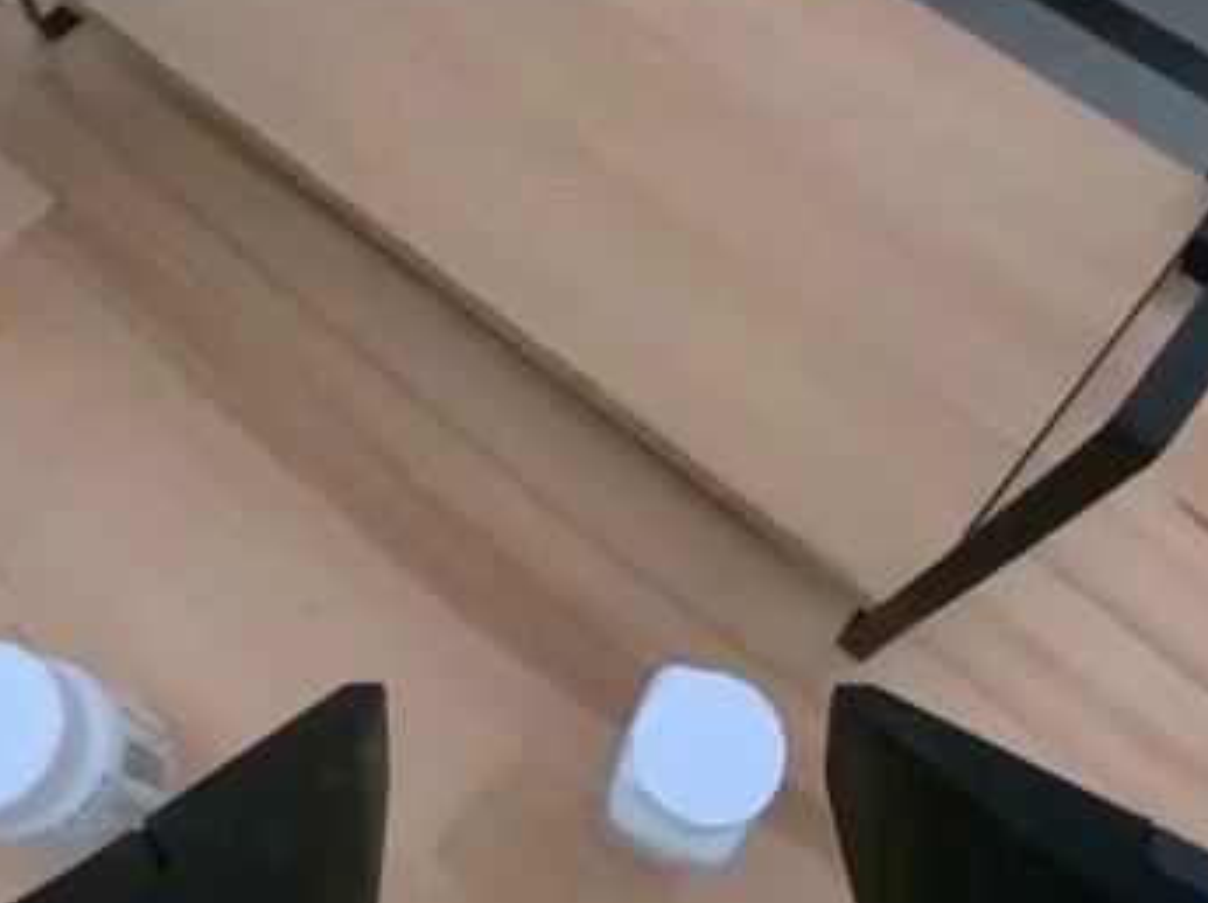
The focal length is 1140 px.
In a Ken Burns effect going from the white cap at (705, 740) to the small white-capped bottle at (26, 754), does the view drift right or left?
(1) right
(2) left
2
To drag the small white-capped bottle at (26, 754) away from the centre of the photo, which way should it be pulled, left or right?
(1) right
(2) left
2
